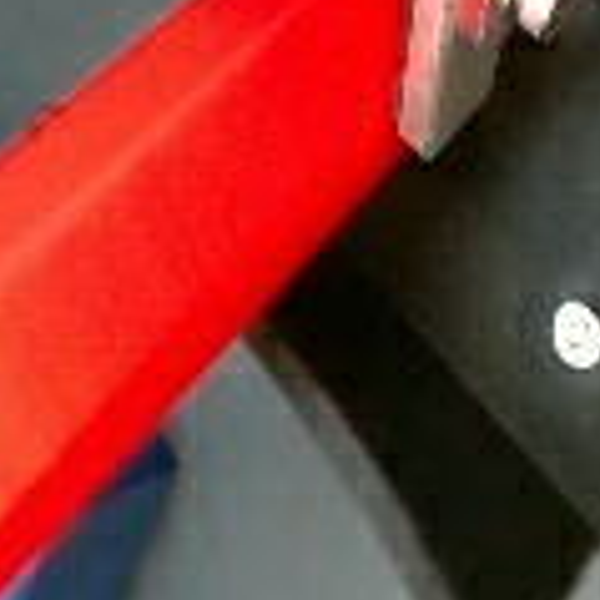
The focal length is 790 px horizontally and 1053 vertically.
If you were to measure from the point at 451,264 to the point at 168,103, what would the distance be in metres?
0.090

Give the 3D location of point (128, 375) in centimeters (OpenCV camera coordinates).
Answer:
(-2.5, 0.8, 11.9)

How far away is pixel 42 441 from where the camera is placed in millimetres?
112

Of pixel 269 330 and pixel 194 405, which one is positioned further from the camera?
pixel 194 405

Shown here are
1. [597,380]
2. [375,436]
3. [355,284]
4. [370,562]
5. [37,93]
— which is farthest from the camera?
[37,93]

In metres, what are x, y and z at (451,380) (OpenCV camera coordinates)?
(0.035, 0.014, 0.184)

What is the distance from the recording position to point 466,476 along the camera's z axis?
0.522 feet

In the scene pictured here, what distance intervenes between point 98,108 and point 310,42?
0.035 meters

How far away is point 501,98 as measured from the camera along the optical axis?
7.02 inches

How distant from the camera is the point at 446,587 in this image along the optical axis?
0.132 meters

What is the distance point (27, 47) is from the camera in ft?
0.906

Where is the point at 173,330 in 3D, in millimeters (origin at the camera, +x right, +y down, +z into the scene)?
(-19, 3, 123)

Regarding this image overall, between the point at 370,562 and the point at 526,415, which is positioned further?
the point at 370,562

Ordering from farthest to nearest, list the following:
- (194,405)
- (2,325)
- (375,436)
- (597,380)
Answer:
(194,405)
(597,380)
(375,436)
(2,325)

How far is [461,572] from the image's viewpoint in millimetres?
136

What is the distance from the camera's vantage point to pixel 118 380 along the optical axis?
11.8 cm

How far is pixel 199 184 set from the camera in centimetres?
12.1

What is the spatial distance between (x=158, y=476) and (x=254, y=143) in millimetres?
133

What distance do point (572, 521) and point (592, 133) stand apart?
62 mm

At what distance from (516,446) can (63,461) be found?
0.105 metres

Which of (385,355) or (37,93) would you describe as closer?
(385,355)

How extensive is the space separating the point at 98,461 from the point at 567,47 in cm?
11.8

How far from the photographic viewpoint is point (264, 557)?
232mm
